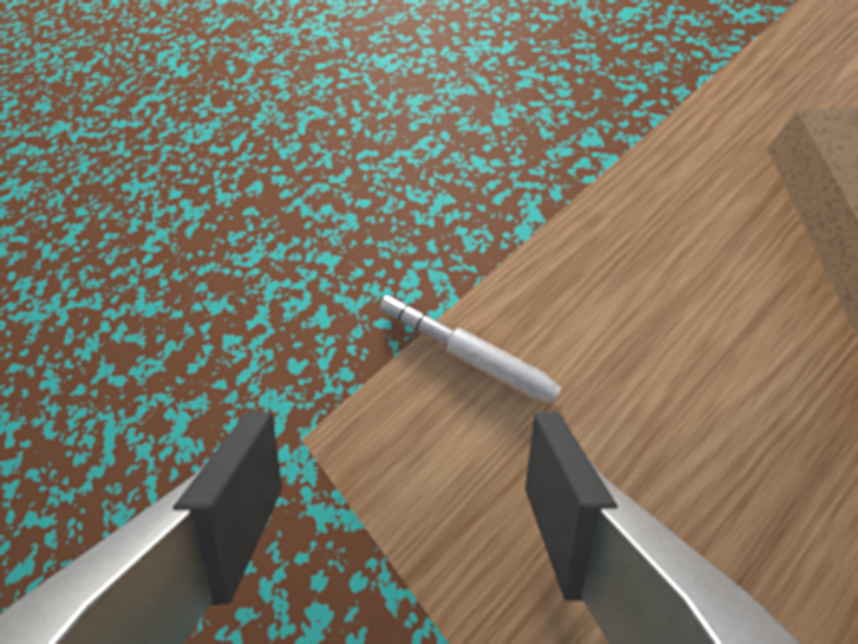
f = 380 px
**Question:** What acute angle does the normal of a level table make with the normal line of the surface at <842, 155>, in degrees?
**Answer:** 0°

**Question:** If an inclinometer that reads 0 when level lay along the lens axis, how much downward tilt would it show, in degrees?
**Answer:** 65°

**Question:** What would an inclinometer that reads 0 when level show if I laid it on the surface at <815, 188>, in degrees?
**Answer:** 90°

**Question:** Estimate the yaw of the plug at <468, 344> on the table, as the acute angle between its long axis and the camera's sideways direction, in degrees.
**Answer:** 32°

